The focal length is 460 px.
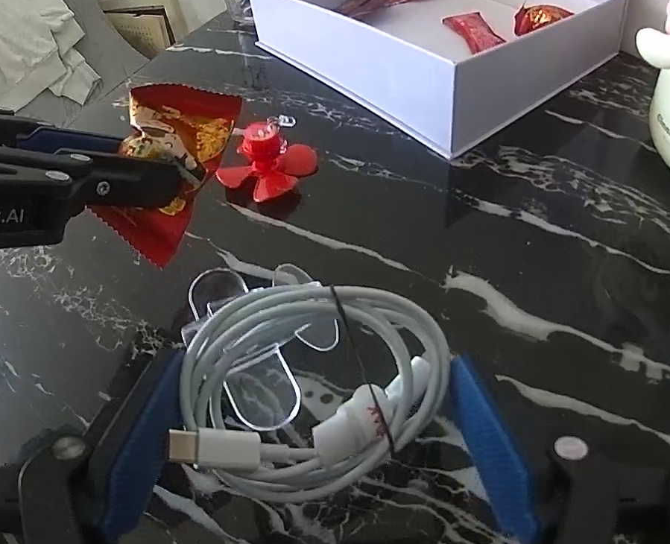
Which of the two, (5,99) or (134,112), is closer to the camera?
(134,112)

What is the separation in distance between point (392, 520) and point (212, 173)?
0.488 ft

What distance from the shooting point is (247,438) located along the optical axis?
0.104m

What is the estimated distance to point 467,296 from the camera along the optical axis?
0.615 feet

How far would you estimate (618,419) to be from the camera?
144 mm

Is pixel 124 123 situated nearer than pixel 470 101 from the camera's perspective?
No

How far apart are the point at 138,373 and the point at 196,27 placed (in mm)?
929

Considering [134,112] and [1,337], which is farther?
[1,337]

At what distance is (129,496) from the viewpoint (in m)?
0.075

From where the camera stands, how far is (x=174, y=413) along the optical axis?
0.106 meters

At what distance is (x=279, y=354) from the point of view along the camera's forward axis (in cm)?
18.1

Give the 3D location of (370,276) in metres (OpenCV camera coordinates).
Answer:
(0.016, 0.002, 0.200)

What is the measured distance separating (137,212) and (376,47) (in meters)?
0.157

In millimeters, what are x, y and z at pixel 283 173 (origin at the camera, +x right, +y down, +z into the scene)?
(-27, -52, 237)

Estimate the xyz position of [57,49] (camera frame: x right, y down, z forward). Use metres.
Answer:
(-0.565, -0.442, 0.724)

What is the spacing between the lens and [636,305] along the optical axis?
171mm

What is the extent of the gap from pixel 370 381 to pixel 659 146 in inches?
8.38

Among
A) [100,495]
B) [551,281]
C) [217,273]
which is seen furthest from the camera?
[217,273]

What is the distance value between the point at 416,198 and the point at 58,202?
168 mm

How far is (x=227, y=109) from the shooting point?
18.0 cm

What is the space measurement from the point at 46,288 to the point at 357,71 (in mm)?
223

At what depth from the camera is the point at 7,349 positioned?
19.3 cm

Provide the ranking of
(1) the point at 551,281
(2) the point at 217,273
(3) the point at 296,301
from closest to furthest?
(3) the point at 296,301, (1) the point at 551,281, (2) the point at 217,273
